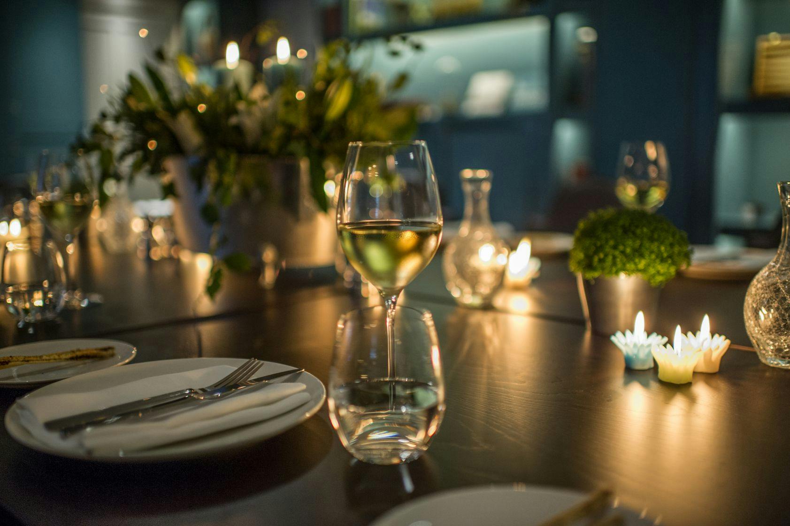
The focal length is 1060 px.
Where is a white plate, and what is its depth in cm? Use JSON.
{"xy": [183, 446], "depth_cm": 80.0}
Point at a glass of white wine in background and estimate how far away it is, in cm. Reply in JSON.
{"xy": [389, 219], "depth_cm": 98.9}
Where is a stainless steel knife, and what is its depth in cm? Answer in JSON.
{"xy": [150, 406], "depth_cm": 86.0}
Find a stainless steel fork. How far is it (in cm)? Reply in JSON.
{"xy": [152, 401], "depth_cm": 86.7}
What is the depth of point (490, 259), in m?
1.442
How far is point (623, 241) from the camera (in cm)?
119.3
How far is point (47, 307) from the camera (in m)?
1.387
